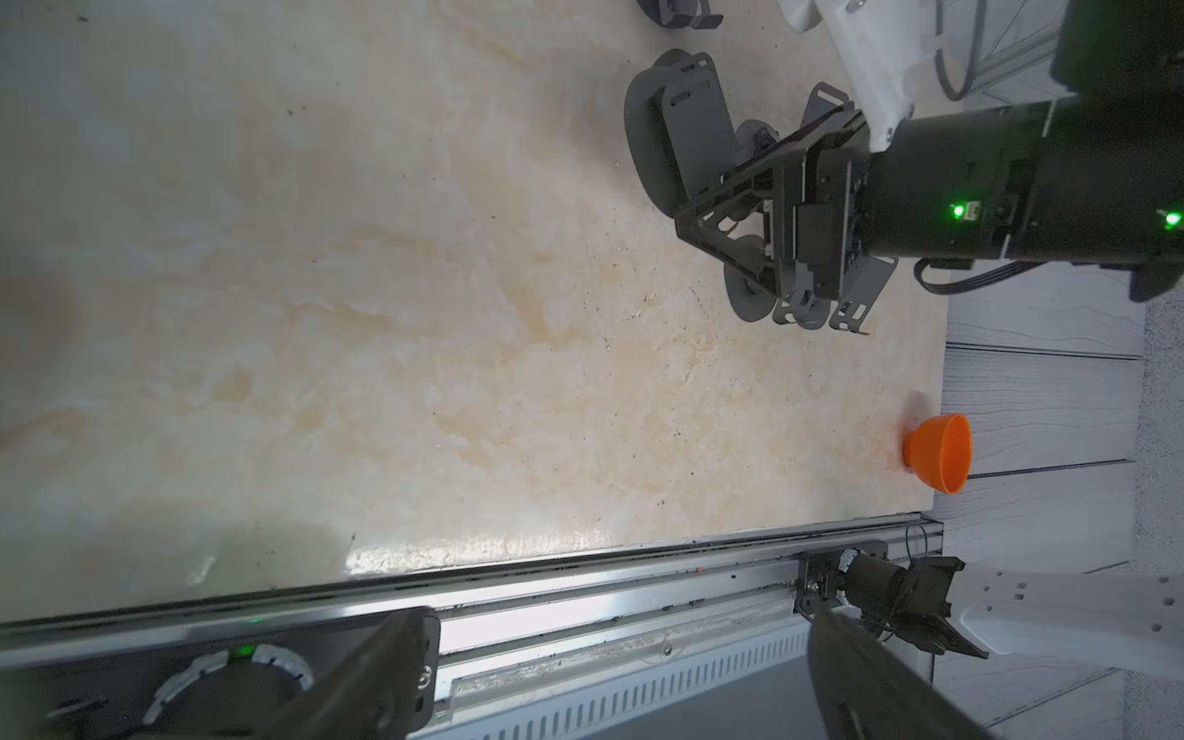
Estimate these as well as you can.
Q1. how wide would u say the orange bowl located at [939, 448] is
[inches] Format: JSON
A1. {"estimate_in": 3.9}

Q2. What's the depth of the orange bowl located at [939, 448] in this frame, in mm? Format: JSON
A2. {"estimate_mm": 574}

